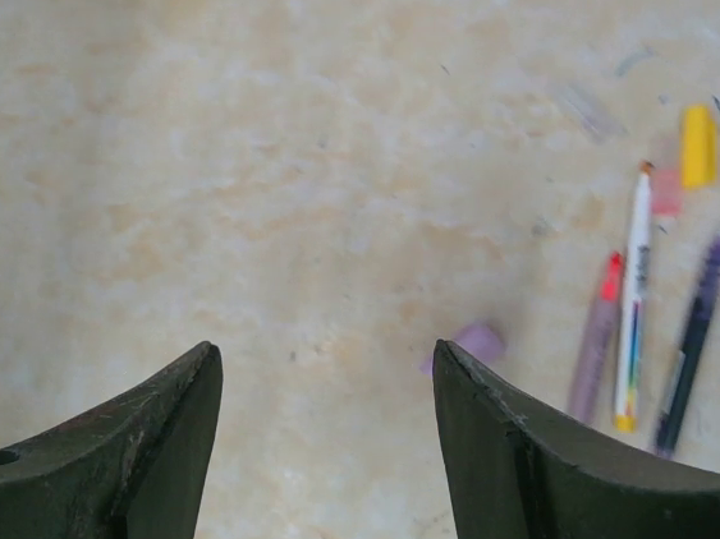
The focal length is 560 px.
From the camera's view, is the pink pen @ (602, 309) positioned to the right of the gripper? Yes
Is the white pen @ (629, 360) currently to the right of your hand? Yes
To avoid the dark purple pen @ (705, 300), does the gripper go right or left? Left
